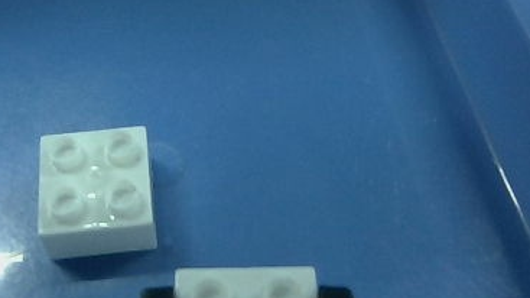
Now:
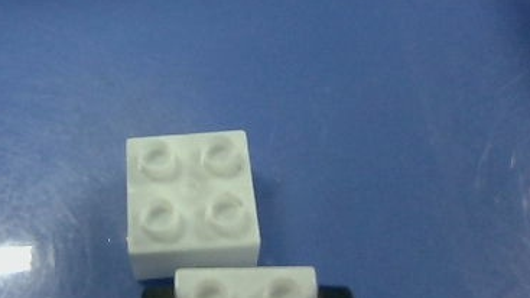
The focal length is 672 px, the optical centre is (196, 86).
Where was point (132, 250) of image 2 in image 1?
[41, 232]
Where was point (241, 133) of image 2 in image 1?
[142, 129]
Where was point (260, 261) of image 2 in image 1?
[160, 241]
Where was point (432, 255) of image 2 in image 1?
[312, 230]
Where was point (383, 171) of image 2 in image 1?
[274, 159]
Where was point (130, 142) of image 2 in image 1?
[43, 139]
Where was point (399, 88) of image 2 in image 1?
[293, 85]
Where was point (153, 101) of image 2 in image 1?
[73, 103]
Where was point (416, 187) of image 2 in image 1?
[302, 172]
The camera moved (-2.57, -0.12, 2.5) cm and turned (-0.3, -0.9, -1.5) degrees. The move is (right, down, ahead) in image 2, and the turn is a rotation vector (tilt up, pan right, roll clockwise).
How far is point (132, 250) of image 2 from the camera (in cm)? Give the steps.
In image 1: (41, 232)
Lens distortion: small
Corrected for the turn = (41, 232) rotated by (0.3, 0.9, 1.5) degrees = (49, 224)
Shift in x = 49 - 132 = -83 px
Pixels from centre = 49 - 196 = -147 px
Depth = (focal length * move right - pixels from centre * move ahead) / shift = (672 * (-2.57) - (-147) * 2.5) / (-83) = (-1727.04 - (-367.5)) / (-83) = -1359.54 / (-83) = 16.4 cm
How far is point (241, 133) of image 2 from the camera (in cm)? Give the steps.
In image 1: (142, 129)
Lens distortion: small
Corrected for the turn = (142, 129) rotated by (0.3, 0.9, 1.5) degrees = (152, 124)
Shift in x = 152 - 241 = -89 px
Pixels from centre = 152 - 196 = -44 px
Depth = (focal length * move right - pixels from centre * move ahead) / shift = (672 * (-2.57) - (-44) * 2.5) / (-89) = (-1727.04 - (-110)) / (-89) = -1617.04 / (-89) = 18.2 cm
